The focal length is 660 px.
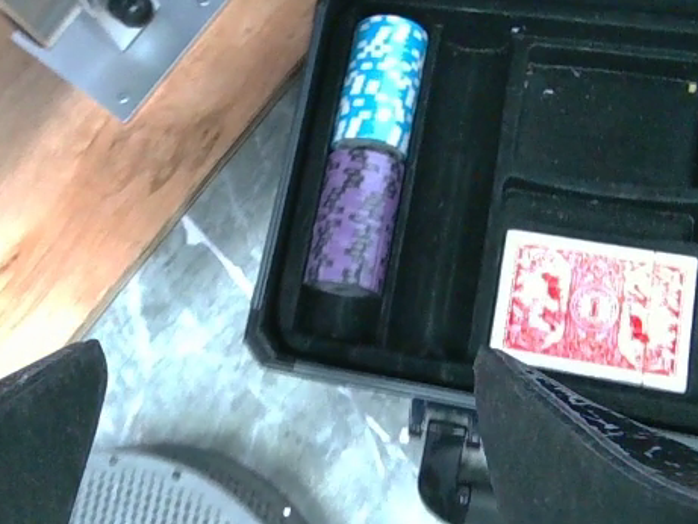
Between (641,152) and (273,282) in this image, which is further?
(641,152)

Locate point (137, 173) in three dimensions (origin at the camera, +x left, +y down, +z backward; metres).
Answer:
(0.122, -0.051, -0.371)

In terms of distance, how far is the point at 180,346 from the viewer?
0.360m

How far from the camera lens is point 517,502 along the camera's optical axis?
0.119m

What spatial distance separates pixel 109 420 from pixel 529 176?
261 mm

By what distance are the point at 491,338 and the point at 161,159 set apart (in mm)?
207

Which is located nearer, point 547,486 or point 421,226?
point 547,486

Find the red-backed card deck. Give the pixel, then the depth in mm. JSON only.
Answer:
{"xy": [594, 311], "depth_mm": 319}

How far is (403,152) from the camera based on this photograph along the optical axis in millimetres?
335

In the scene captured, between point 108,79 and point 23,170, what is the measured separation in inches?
2.89

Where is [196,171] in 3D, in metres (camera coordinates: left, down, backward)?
(0.087, -0.051, -0.369)

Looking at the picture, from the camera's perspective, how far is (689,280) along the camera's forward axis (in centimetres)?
31.9

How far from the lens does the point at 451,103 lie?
368 millimetres

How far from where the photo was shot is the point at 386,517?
332 millimetres

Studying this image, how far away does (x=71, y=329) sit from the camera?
356mm

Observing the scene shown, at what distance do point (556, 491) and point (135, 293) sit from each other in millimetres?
310

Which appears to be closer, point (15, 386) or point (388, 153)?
point (15, 386)

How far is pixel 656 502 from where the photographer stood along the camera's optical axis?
7.2cm
